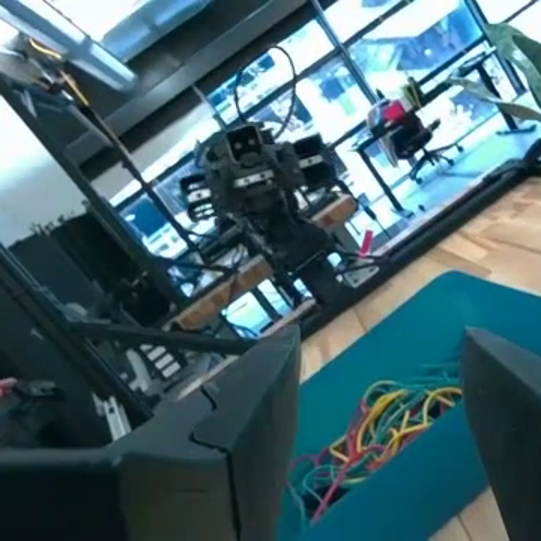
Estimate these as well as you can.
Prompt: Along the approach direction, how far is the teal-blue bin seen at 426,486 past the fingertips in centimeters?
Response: 13.6 centimetres

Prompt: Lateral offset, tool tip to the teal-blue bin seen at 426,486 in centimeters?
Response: 4.0 centimetres right

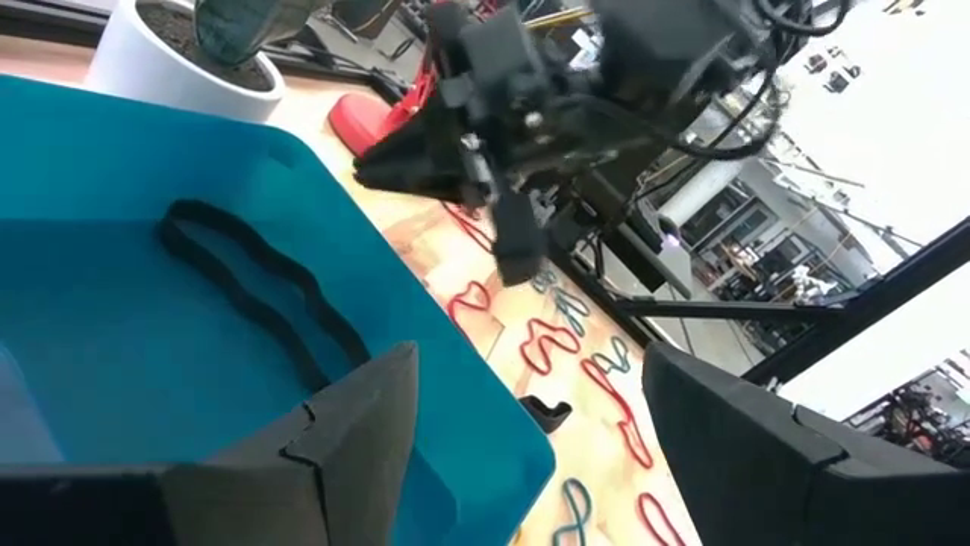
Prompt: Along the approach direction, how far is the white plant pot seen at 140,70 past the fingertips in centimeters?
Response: 15.8 centimetres

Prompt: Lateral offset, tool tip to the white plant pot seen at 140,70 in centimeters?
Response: 18.0 centimetres left

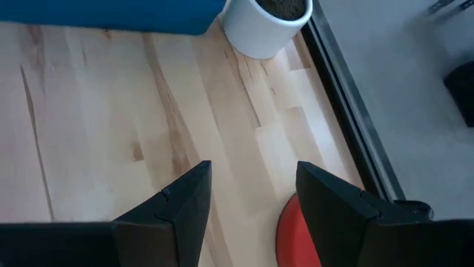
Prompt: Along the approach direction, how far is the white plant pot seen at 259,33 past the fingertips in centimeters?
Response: 21.8 centimetres

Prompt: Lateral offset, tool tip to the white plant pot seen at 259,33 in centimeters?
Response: 1.8 centimetres right

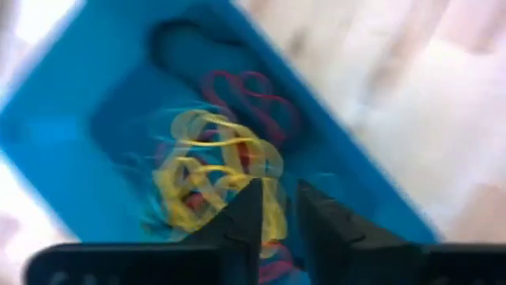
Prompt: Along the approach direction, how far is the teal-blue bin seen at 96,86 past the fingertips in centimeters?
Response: 13.0 centimetres

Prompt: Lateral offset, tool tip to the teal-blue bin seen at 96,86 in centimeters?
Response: 15.0 centimetres left

